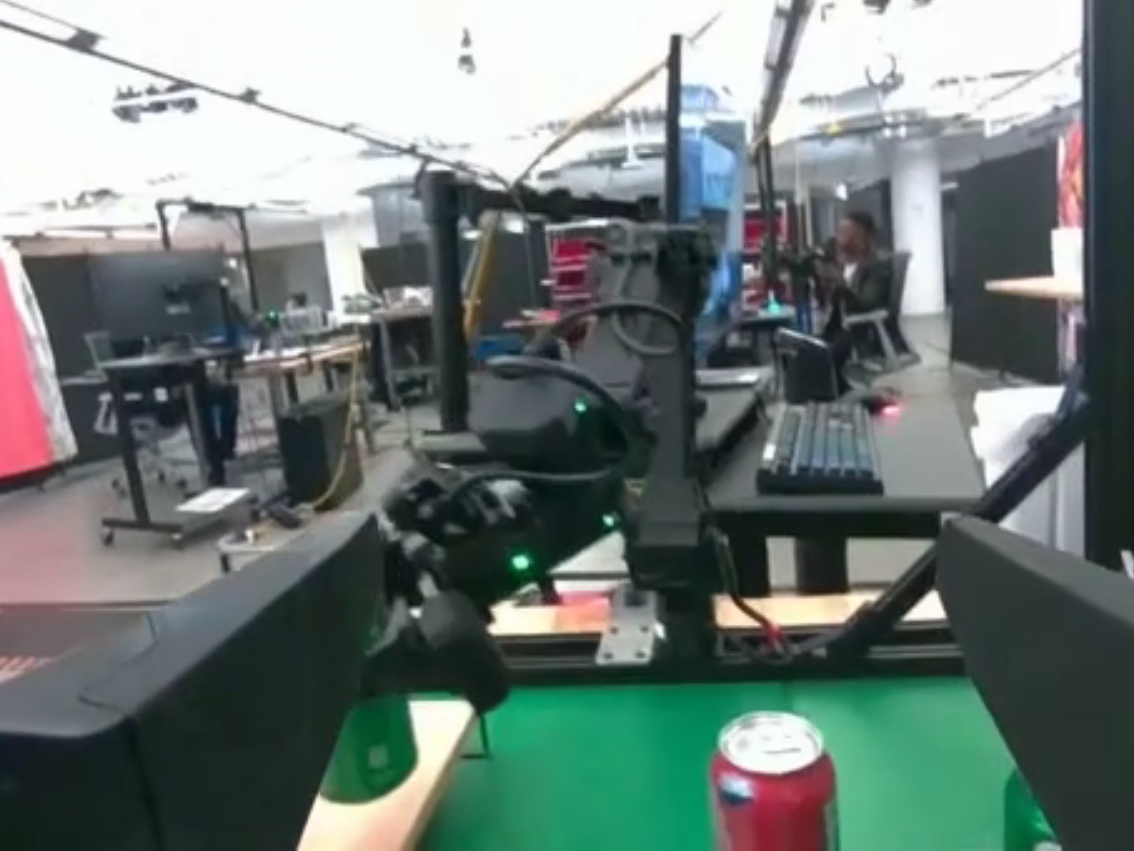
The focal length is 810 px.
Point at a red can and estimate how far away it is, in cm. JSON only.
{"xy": [772, 772], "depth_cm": 39.8}
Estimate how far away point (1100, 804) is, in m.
0.078
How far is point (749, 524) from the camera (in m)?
1.011
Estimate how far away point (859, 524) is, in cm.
99.7
